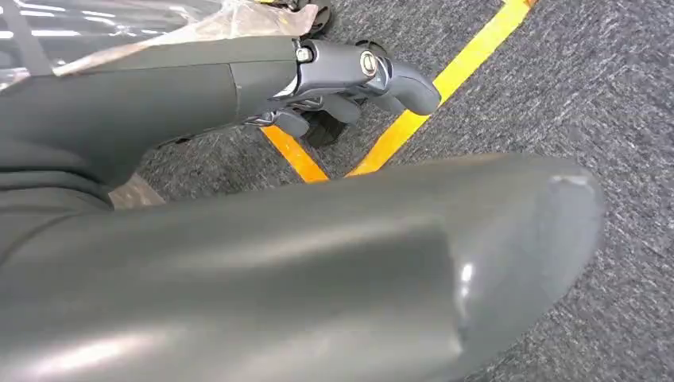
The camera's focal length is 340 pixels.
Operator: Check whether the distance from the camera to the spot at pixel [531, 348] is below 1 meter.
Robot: Yes.
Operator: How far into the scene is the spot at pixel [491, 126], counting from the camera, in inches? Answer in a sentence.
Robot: The spot at pixel [491, 126] lies at roughly 23.0 inches from the camera.
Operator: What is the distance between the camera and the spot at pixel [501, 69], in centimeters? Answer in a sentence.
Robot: The spot at pixel [501, 69] is at a depth of 57.6 centimeters.
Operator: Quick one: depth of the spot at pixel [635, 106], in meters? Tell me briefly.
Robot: The spot at pixel [635, 106] sits 0.514 meters from the camera.
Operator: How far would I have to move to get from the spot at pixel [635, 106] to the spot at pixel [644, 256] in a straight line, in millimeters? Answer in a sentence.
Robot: The segment joining the spot at pixel [635, 106] and the spot at pixel [644, 256] has a length of 230 millimeters.
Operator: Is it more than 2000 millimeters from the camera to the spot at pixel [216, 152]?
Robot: No.
